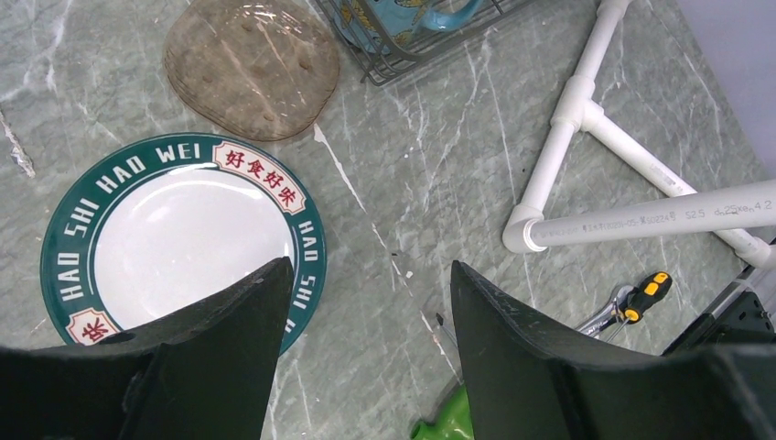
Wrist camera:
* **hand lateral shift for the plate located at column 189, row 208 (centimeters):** left: 15.6
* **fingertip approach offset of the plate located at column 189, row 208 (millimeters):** 130
